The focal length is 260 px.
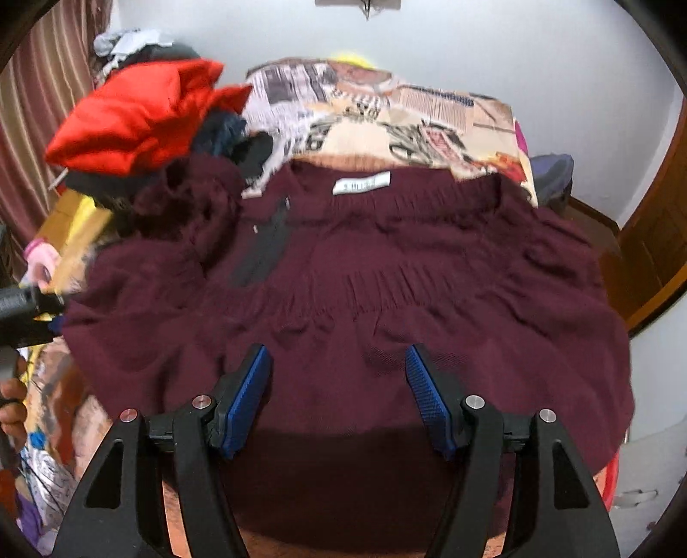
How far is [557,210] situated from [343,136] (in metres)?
1.46

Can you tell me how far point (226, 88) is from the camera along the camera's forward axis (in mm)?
280

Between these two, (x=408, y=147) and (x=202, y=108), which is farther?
(x=408, y=147)

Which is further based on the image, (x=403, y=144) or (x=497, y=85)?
(x=497, y=85)

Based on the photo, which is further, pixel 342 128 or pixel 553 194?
pixel 553 194

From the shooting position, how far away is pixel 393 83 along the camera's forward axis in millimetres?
528

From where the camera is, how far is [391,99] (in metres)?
0.50

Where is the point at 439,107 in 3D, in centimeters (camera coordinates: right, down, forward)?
(24.5, -41.8, 48.6)

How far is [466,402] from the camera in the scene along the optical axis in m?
0.07

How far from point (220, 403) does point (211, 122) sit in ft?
1.15

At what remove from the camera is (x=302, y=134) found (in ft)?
1.14

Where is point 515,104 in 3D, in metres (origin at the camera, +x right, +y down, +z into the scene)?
(0.935, -0.936, 0.883)

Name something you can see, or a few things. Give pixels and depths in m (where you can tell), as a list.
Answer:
- newspaper-print bedspread (387, 107): 0.490 m
- red padded jacket (138, 116): 0.183 m
- dark maroon pleated cloth garment (387, 279)

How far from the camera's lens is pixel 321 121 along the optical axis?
35.2 centimetres

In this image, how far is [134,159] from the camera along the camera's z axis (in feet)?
0.66

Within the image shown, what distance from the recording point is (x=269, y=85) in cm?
47.6

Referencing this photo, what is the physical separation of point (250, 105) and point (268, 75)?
12.9 cm

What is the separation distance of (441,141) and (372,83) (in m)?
0.27
